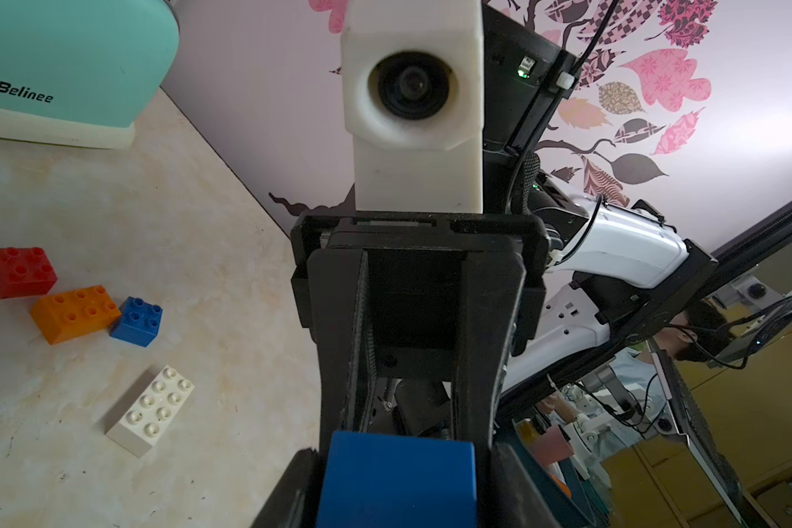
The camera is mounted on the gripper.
If air were blown at the orange brick near 78,312 from the photo's middle outward, which way would the orange brick near 78,312 be pushed, left or right?
Answer: left
Which of right or left would make the claim 'the blue brick near 137,326 isn't on the gripper's ___' the truth, judging by the camera view?
Answer: right
To tow the orange brick near 78,312 further from the centre of the photo, which side of it should the rope be tied to, right or left?
Answer: left
